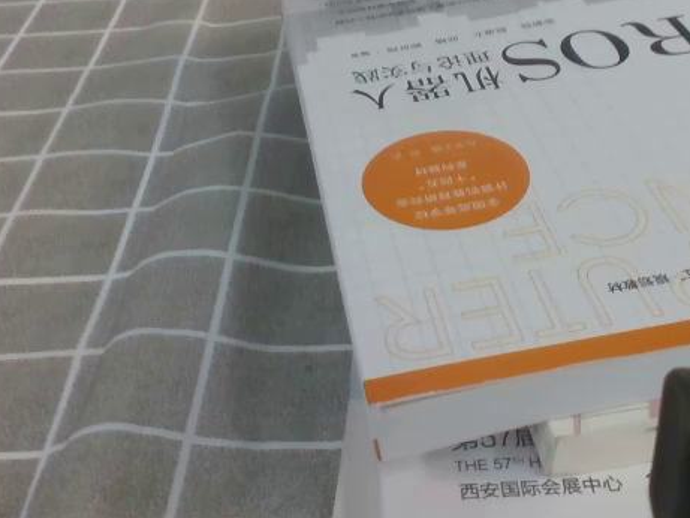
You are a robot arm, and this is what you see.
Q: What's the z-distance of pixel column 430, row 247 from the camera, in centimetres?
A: around 24.9 centimetres
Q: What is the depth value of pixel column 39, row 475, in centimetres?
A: around 27.7 centimetres
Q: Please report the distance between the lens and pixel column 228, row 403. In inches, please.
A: around 11.0 inches
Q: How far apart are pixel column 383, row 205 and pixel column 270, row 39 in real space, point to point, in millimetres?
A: around 221 millimetres
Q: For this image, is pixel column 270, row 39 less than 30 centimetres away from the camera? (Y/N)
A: N
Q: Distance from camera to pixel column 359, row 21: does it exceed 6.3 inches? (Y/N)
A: Y
